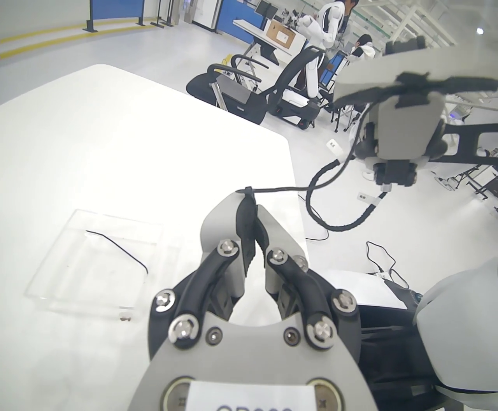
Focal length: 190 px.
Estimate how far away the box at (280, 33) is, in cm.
207.6
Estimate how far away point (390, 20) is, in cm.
361.0
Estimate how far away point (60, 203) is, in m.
0.228
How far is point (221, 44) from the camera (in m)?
3.691
